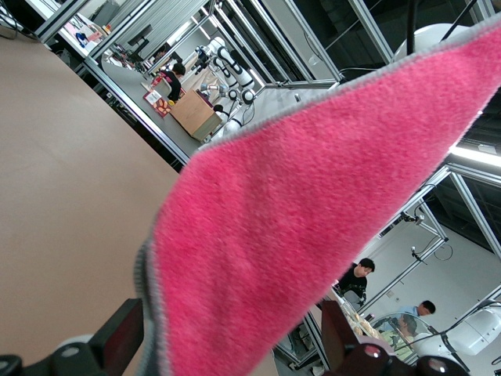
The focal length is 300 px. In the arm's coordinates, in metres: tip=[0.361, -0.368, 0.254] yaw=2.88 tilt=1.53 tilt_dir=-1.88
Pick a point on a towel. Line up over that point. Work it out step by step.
Towel: at (270, 211)
Spot straight below the gripper: below the picture
Offset right in the picture ≈ -0.029 m
Offset up in the picture ≈ -0.017 m (as if seen from straight overhead; perspective puts the point's pixel above the landing spot)
Picture right, in the arm's axes = (cos(yaw), sin(yaw)) = (cos(2.88), sin(2.88)) = (-0.966, 0.259)
Picture up, in the arm's axes = (-sin(yaw), cos(yaw)) = (-0.259, -0.966)
Move = offset right · picture right + offset up · picture up = -0.029 · (-0.966, 0.259) + (-0.017) · (-0.259, -0.966) = (0.032, 0.009) m
Goal = tip + move = (0.361, -0.368) + (0.032, 0.009) = (0.393, -0.359) m
Length of the move = √(0.032² + 0.009²) = 0.033 m
Lined up to begin with (within 0.02 m)? 0.033 ≥ 0.02, so no
